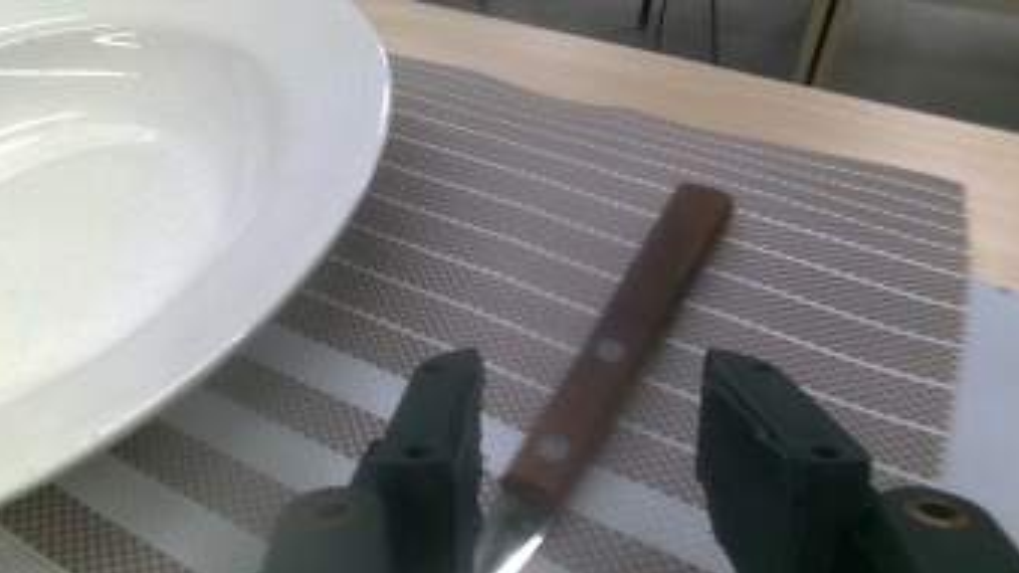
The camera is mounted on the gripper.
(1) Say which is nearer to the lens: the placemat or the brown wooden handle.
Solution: brown wooden handle
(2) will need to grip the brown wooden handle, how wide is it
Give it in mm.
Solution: 13
